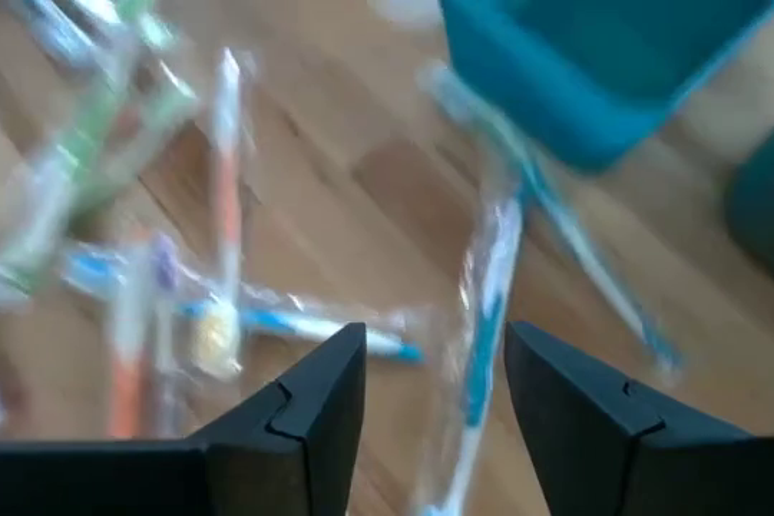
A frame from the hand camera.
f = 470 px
- For alignment with the blue bin at (x=645, y=45), how much vertical motion in the tool frame does the gripper need? Measure in mm. Roughly is fine.
- up 77 millimeters
- If I wanted my jaws lined up with the blue bin at (x=645, y=45), how far would I slide sideways? Measure in mm. Roughly is fine.
- right 126 millimeters
- Find the distance between the blue bin at (x=645, y=45) and the camera. Measure in mm. Roughly is fine.
- 257 millimeters
